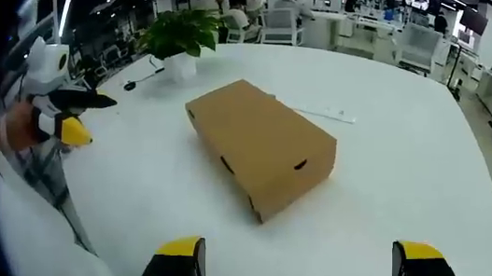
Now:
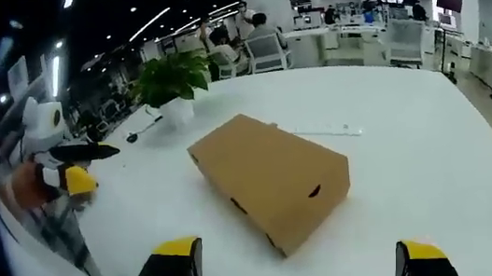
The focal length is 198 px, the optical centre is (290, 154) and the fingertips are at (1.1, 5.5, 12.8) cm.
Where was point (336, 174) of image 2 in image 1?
[323, 154]
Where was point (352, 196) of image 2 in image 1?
[334, 178]
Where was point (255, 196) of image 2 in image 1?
[245, 158]
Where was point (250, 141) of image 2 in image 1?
[248, 106]
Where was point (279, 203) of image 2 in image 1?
[266, 171]
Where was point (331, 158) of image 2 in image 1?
[322, 138]
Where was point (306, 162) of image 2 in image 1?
[298, 138]
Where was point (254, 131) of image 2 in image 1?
[253, 98]
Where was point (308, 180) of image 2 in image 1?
[296, 154]
